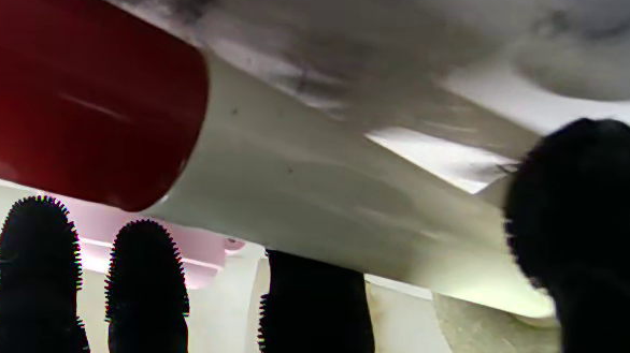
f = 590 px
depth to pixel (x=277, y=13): 9.2 centimeters
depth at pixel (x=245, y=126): 7.7 centimeters
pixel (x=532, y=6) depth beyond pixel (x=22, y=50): 2.7 centimeters
